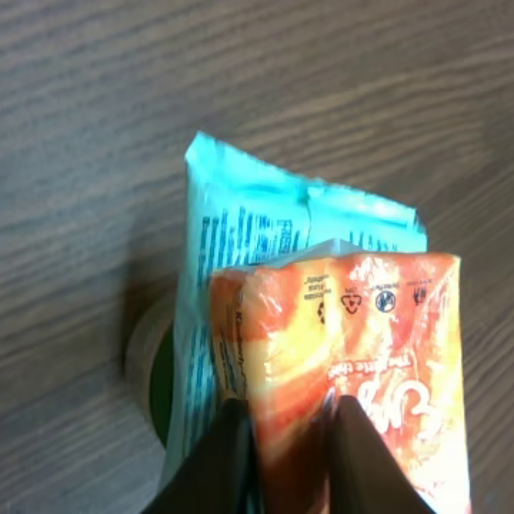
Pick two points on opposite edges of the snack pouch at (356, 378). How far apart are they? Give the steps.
Real span ≈ 5.4 cm
Endpoints: (220, 385), (461, 374)
Span in the image = √((461 − 220)² + (385 − 374)²) = 241 px
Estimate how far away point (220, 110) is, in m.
0.224
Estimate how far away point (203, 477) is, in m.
0.063
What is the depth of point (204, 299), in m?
0.112
